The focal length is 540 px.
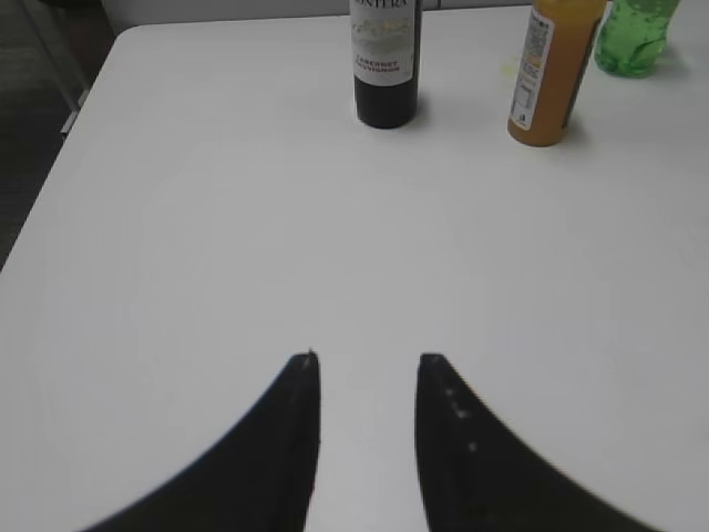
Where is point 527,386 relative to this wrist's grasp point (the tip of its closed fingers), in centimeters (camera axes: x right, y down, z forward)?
(10.7, 5.5, 23.1)

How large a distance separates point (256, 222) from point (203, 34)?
1.089 ft

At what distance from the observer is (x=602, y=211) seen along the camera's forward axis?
0.439 m

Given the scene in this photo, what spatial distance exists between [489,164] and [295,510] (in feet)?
1.419

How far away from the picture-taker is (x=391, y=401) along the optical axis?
352mm

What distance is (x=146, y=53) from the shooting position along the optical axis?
65.1 centimetres

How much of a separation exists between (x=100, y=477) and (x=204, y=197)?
240 millimetres

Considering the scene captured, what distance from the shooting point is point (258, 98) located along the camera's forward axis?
576 millimetres

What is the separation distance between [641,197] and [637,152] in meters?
0.056

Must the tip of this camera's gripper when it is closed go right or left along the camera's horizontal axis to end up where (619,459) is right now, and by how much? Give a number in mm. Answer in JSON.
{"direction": "right", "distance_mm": 150}

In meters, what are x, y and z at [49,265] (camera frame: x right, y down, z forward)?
(-0.252, 0.013, 0.448)

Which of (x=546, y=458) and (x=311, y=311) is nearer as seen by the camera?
(x=546, y=458)

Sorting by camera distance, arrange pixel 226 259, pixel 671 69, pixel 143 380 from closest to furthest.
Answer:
pixel 143 380 < pixel 226 259 < pixel 671 69

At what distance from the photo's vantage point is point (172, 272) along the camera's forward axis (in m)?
0.434

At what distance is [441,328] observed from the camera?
0.382 metres

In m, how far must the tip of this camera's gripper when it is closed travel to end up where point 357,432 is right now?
0.235

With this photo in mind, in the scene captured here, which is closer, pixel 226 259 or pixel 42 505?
pixel 42 505

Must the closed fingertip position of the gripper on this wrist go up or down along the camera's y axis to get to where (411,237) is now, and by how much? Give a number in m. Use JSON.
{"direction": "up", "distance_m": 0.042}

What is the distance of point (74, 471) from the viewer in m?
0.338

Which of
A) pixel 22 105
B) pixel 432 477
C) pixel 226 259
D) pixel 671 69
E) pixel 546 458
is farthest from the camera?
pixel 22 105

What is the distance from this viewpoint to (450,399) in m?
0.096

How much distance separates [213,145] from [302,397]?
474 mm

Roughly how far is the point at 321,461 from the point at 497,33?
50.2 centimetres

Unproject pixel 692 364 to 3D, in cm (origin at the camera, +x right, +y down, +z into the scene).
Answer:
(21.5, 7.3, 35.2)

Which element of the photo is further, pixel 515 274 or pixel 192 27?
pixel 192 27

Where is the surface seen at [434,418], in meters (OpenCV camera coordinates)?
(0.014, 0.030, 0.097)

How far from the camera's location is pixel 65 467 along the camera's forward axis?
13.39 inches
